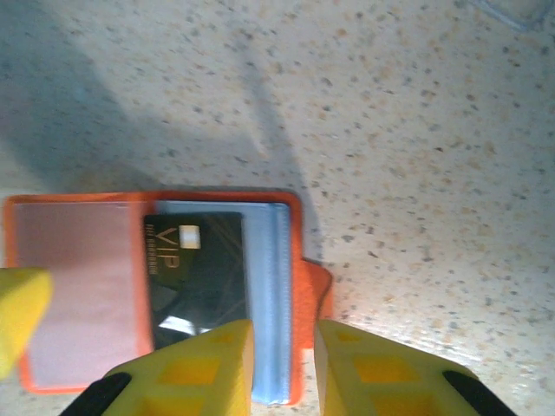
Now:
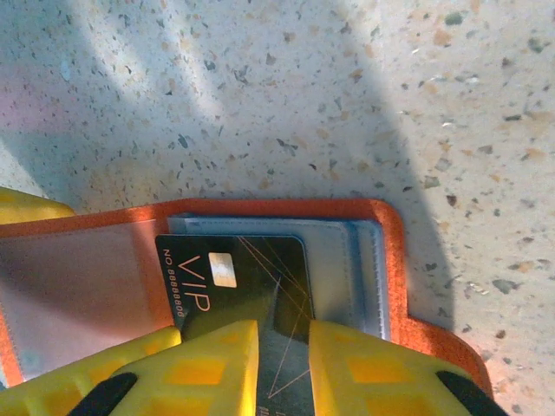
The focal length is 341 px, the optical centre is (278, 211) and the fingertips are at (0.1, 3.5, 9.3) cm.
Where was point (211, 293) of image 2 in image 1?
[181, 254]
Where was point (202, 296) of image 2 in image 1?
[173, 257]
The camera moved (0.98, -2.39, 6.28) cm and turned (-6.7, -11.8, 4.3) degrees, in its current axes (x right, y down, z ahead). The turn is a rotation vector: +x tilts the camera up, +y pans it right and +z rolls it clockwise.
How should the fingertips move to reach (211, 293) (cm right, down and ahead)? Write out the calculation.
In image 1: (181, 254)
Lens distortion: small
Without the rotation = (181, 254) rotated by (6.7, 11.8, -4.3) degrees = (256, 217)
Disparity in y = 217 − 293 = -76 px
Pixels from centre = 217 − 211 = 6 px
Depth = (focal length × move down − pixels from centre × move ahead) / disparity = (341 × (-2.39) − 6 × 6.28) / (-76) = (-814.99 − 37.68) / (-76) = -852.67 / (-76) = 11.2 cm
Right of the camera = (x − centre x) × depth / focal length = (211 − 278) × 11.2 / 341 = -2.2 cm
Down from the camera = (y − centre y) × depth / focal length = (293 − 211) × 11.2 / 341 = 2.7 cm
From the fingertips = (right, down, depth) − fingertips = (-2.2, 2.7, 11.2) − (0.1, 3.5, 9.3) = (-2.3, -0.8, 1.9) cm
Would closing now pinch that exact spot? no
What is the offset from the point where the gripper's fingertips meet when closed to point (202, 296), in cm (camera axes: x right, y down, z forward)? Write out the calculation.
In image 1: (173, 257)
Lens distortion: small
Without the rotation = (173, 257) rotated by (6.7, 11.8, -4.3) degrees = (249, 221)
Disparity in y = 221 − 296 = -75 px
Pixels from centre = 221 − 211 = 10 px
Depth = (focal length × move down − pixels from centre × move ahead) / disparity = (341 × (-2.39) − 10 × 6.28) / (-75) = (-814.99 − 62.8) / (-75) = -877.79 / (-75) = 11.7 cm
Right of the camera = (x − centre x) × depth / focal length = (202 − 278) × 11.7 / 341 = -2.6 cm
Down from the camera = (y − centre y) × depth / focal length = (296 − 211) × 11.7 / 341 = 2.9 cm
From the fingertips = (right, down, depth) − fingertips = (-2.6, 2.9, 11.7) − (0.1, 3.5, 9.3) = (-2.7, -0.6, 2.4) cm
Would closing now pinch that exact spot? no
